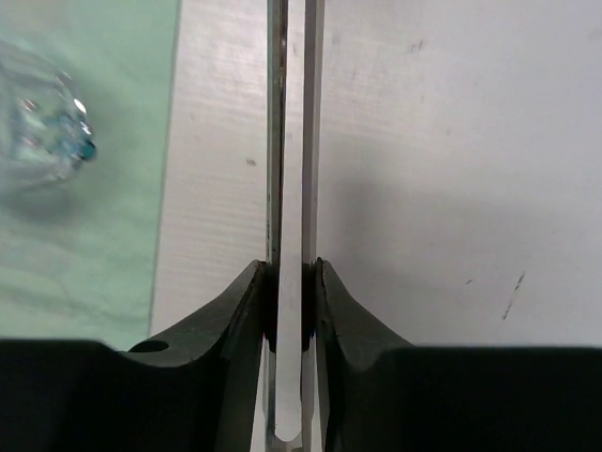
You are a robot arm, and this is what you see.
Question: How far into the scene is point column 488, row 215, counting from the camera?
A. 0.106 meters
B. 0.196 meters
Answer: B. 0.196 meters

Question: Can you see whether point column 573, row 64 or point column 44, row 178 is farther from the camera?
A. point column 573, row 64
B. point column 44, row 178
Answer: B. point column 44, row 178

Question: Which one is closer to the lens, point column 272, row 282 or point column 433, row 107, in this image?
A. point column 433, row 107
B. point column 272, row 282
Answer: B. point column 272, row 282

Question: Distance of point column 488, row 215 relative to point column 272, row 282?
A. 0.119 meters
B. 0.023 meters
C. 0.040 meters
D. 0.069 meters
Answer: A. 0.119 meters

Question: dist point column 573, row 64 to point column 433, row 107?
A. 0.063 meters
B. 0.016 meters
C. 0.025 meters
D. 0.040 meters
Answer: A. 0.063 meters

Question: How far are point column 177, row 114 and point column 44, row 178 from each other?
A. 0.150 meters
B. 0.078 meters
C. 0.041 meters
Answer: B. 0.078 meters

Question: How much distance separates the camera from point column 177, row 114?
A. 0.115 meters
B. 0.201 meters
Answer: B. 0.201 meters

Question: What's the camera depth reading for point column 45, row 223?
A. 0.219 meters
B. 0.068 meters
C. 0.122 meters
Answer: A. 0.219 meters

